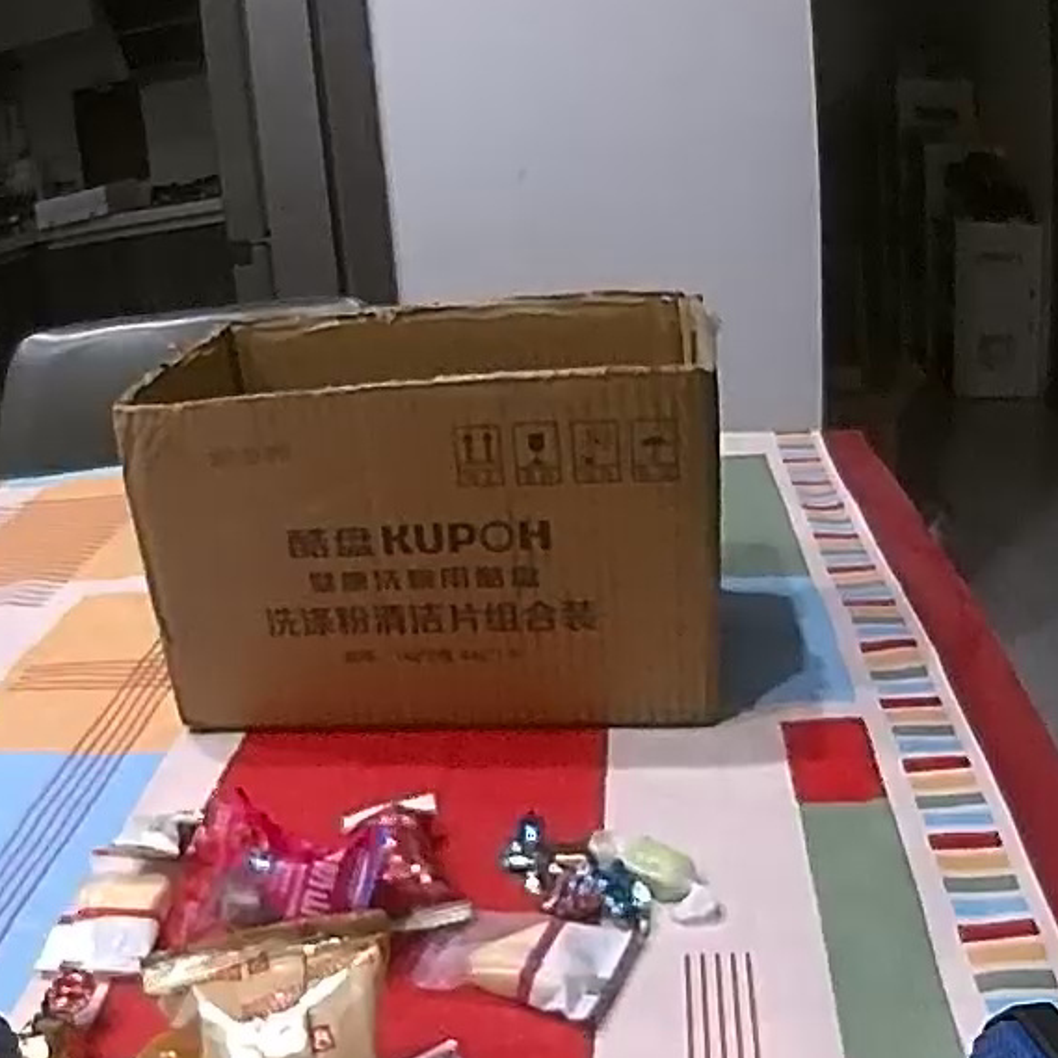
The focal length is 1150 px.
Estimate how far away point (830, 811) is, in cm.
40.7
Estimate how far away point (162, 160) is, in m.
3.72
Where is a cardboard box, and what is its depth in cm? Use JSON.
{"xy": [391, 515], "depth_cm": 43.2}
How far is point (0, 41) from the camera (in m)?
3.36
